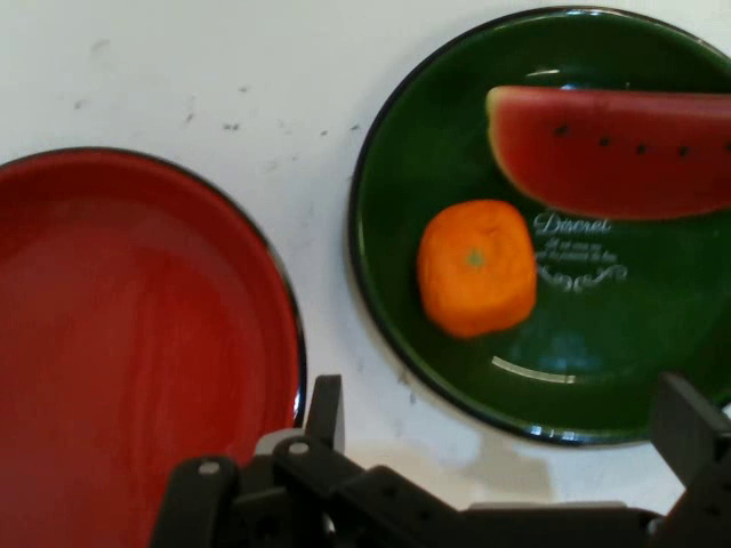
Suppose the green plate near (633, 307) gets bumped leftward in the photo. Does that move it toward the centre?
yes
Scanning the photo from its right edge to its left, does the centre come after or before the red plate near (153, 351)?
before
